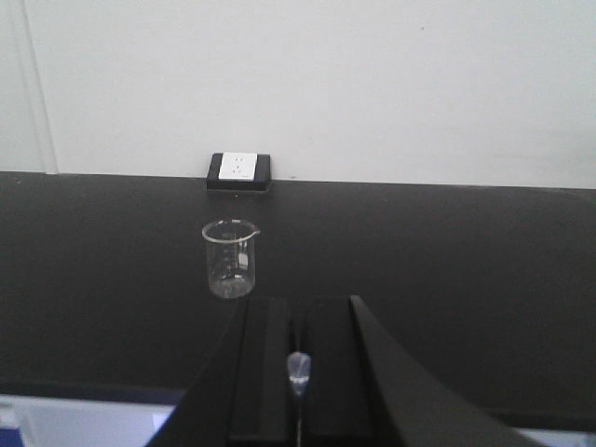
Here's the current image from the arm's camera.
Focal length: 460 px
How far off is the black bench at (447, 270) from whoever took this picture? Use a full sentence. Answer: The camera sees the black bench at (447, 270) at a depth of 73.4 centimetres.
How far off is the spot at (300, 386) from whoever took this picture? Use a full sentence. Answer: The camera sees the spot at (300, 386) at a depth of 8.8 centimetres.
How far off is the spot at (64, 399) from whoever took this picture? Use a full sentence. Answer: The camera sees the spot at (64, 399) at a depth of 51.4 centimetres.
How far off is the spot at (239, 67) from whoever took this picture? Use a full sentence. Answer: The camera sees the spot at (239, 67) at a depth of 106.9 centimetres.
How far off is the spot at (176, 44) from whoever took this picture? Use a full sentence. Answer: The camera sees the spot at (176, 44) at a depth of 105.9 centimetres.
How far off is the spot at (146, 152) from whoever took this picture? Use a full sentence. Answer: The camera sees the spot at (146, 152) at a depth of 116.9 centimetres.
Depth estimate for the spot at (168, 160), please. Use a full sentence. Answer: The spot at (168, 160) appears at a camera distance of 117.3 centimetres.
